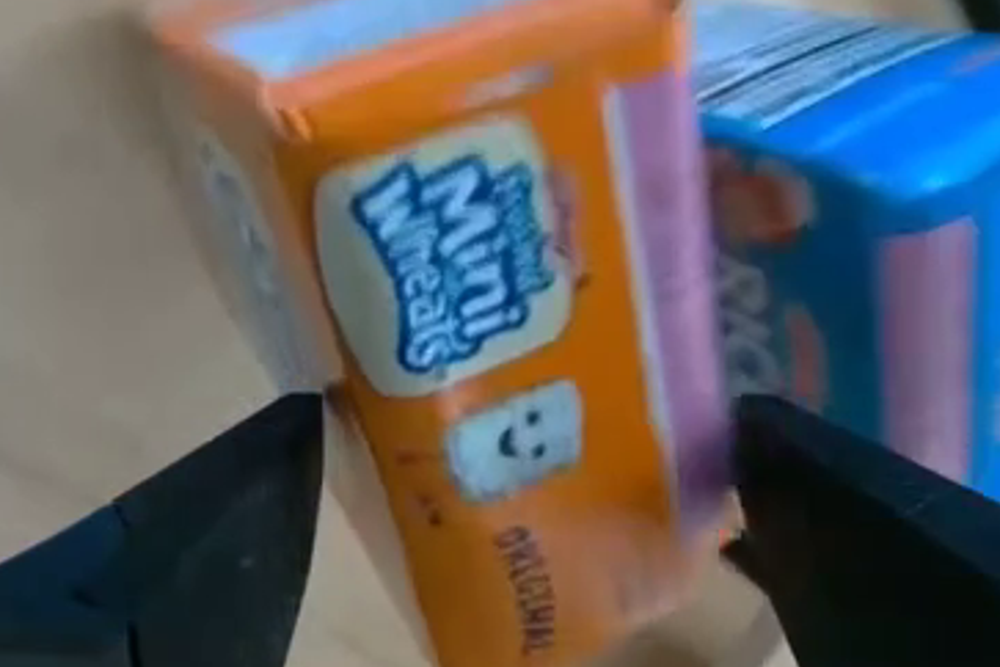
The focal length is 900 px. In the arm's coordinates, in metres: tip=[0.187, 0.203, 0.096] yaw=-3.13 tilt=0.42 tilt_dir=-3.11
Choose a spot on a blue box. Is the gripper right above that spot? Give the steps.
Blue box: pixel (910, 235)
Spot straight below the gripper: (541, 439)
Error right in the picture ≈ 0.041 m
Error up in the picture ≈ 0.025 m
Picture right, in the arm's axes = (cos(yaw), sin(yaw)) = (cos(-3.13), sin(-3.13)) = (-1.000, -0.012)
Picture up, in the arm's axes = (-sin(yaw), cos(yaw)) = (0.012, -1.000)
Move = error right * picture right + error up * picture up = 0.041 * (-1.000, -0.012) + 0.025 * (0.012, -1.000) = (-0.041, -0.025) m
Goal = tip + move = (0.187, 0.203) + (-0.041, -0.025) = (0.146, 0.178) m
Distance to move = sqrt((-0.041)^2 + (-0.025)^2) = 0.048 m
Lined up (within 0.02 m)? 0.048 >= 0.02, so no
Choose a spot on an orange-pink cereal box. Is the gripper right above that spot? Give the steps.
Orange-pink cereal box: pixel (469, 304)
Spot straight below the gripper: (541, 439)
Error right in the picture ≈ -0.015 m
Error up in the picture ≈ 0.023 m
Picture right, in the arm's axes = (cos(yaw), sin(yaw)) = (cos(-3.13), sin(-3.13)) = (-1.000, -0.012)
Picture up, in the arm's axes = (-sin(yaw), cos(yaw)) = (0.012, -1.000)
Move = error right * picture right + error up * picture up = -0.015 * (-1.000, -0.012) + 0.023 * (0.012, -1.000) = (0.015, -0.023) m
Goal = tip + move = (0.187, 0.203) + (0.015, -0.023) = (0.202, 0.180) m
Distance to move = sqrt(0.015^2 + (-0.023)^2) = 0.027 m
Lined up (within 0.02 m)? 0.027 >= 0.02, so no
